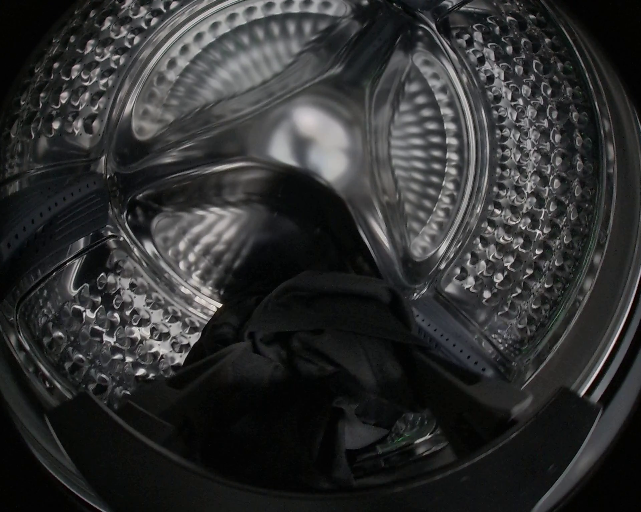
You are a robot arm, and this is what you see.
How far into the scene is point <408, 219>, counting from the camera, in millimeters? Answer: 202 mm
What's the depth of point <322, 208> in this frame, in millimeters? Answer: 162 mm
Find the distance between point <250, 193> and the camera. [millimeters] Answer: 154 mm
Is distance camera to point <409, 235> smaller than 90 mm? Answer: no
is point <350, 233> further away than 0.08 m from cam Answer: yes
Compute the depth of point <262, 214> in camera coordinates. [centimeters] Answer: 17.0 cm
